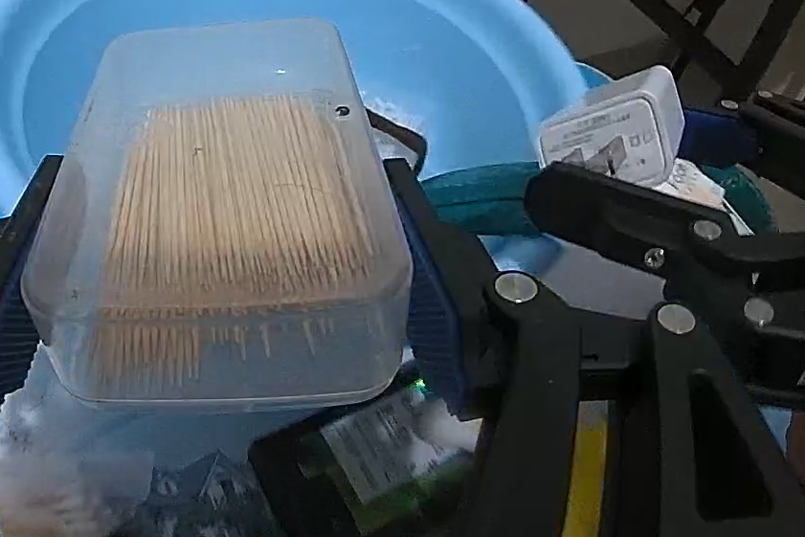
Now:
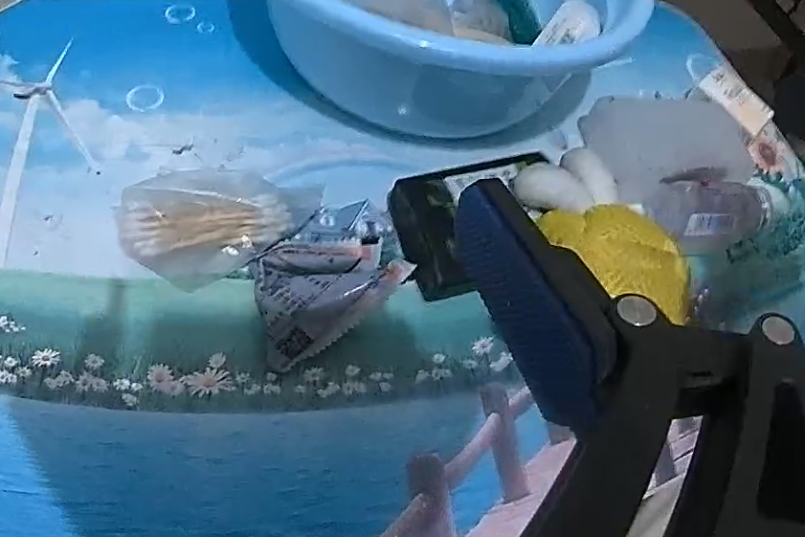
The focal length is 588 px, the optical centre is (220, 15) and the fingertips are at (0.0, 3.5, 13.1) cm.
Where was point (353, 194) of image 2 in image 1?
[196, 449]
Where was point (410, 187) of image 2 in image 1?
[273, 450]
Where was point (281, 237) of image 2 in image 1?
out of view
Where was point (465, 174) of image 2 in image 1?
[348, 417]
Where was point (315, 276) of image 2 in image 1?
out of view
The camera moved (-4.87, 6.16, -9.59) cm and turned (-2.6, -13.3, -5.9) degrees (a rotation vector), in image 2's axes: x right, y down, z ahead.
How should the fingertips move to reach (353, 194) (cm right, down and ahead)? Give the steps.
In image 1: (196, 449)
Lens distortion: too large to triangulate
Depth ≈ 27.6 cm
Right of the camera ≈ 6.6 cm
Down from the camera ≈ 8.9 cm
Offset = (right, down, depth) − fingertips = (6.6, 8.9, 27.6) − (0.0, 3.5, 13.1) = (6.6, 5.4, 14.5) cm
Would the fingertips close on that exact spot? no
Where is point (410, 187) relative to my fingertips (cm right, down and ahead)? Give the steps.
In image 1: (273, 450)
Lens distortion: too large to triangulate
Depth ≈ 25.2 cm
Right of the camera ≈ 8.7 cm
Down from the camera ≈ 7.9 cm
Offset = (right, down, depth) − fingertips = (8.7, 7.9, 25.2) − (0.0, 3.5, 13.1) = (8.7, 4.4, 12.1) cm
Would the fingertips close on that exact spot? no
